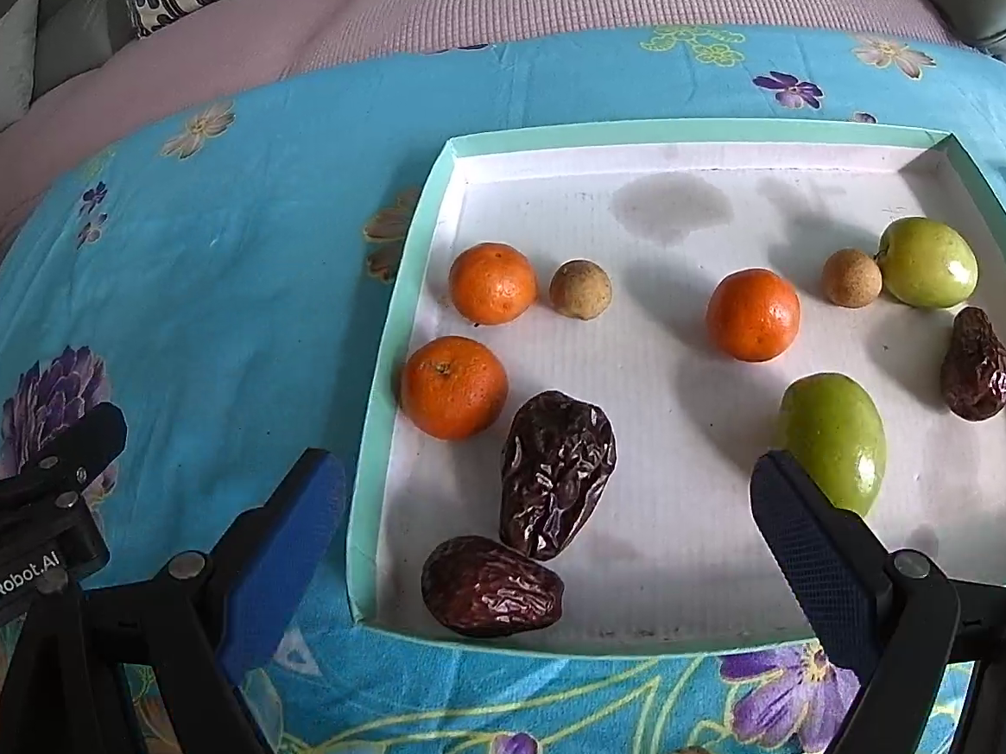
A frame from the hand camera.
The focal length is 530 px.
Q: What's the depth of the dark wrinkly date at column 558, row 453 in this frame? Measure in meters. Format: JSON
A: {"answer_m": 0.159}
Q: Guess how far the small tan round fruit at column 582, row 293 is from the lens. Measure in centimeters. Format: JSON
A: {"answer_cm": 20.6}
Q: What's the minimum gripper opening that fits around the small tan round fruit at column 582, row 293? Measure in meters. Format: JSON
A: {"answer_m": 0.025}
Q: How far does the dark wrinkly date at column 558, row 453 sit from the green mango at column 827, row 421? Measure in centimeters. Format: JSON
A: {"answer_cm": 8.6}
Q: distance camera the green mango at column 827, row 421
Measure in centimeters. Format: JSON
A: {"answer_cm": 14.7}
